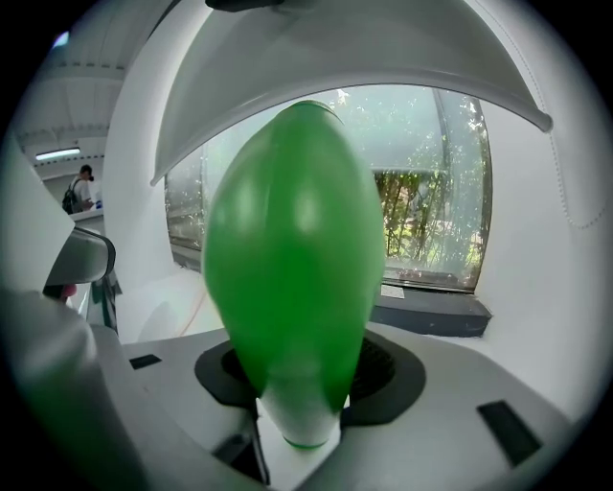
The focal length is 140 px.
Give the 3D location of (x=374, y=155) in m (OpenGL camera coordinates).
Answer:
(0.163, 0.224, -0.309)

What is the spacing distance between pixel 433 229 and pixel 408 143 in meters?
0.22

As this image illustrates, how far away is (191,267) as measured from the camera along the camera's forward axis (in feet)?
1.33

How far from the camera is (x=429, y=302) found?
7.33 inches

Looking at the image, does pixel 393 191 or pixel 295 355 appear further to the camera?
pixel 393 191

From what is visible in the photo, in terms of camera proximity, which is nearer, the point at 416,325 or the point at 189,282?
the point at 416,325

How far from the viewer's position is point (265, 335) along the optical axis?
0.05m

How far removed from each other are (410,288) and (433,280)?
7.1 centimetres

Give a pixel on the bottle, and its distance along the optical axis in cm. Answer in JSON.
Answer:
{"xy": [292, 260], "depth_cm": 4.6}

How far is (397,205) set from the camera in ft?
1.02

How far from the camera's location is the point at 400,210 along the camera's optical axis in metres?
0.31

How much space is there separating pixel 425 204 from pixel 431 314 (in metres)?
0.25

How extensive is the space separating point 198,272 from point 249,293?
1.540ft

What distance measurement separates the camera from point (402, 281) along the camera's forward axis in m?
0.25

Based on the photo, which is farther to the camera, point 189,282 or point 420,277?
point 189,282

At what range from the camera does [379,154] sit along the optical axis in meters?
0.30

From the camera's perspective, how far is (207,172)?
521 millimetres

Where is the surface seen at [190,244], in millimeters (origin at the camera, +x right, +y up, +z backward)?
(-560, 9, -577)
